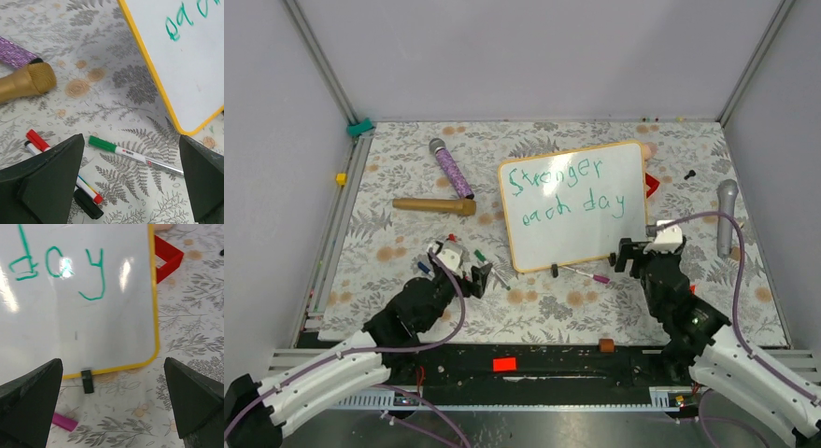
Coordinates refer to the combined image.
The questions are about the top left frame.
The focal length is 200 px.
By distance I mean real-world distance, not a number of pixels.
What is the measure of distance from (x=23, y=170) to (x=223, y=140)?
265 millimetres

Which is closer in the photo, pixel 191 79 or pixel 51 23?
pixel 191 79

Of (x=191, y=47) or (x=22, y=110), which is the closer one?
(x=191, y=47)

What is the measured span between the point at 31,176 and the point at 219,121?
0.280 metres

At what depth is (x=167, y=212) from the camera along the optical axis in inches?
8.90

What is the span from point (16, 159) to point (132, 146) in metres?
0.157

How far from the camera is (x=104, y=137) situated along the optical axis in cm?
28.7

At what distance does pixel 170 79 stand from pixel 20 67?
0.246 meters

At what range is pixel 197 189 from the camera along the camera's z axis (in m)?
0.103

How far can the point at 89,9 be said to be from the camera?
0.464 meters

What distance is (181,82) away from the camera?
234 millimetres

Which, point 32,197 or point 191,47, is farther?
point 191,47

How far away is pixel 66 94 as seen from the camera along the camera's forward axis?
0.335 m

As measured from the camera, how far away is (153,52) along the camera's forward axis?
21.6 centimetres

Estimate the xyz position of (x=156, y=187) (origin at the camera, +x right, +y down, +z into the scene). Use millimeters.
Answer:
(55, 94, 243)

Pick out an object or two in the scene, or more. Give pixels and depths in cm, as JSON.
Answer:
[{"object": "green marker", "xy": [135, 155], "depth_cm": 26.4}]

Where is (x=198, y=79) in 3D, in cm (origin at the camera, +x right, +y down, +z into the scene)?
(10.9, -4.1, 24.5)

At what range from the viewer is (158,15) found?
0.696 feet
